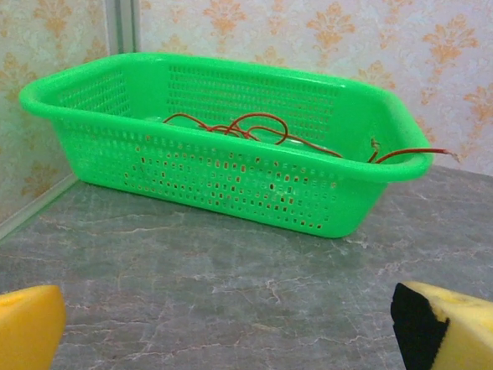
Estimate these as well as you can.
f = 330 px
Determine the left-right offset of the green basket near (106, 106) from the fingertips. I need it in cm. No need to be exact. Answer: About 16 centimetres to the left, I think.
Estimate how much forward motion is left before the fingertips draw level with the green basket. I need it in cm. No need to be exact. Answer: 35 centimetres or so.
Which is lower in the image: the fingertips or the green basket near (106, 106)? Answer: In the image, the fingertips appear lower than the green basket near (106, 106).
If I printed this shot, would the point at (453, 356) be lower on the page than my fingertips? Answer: Yes.
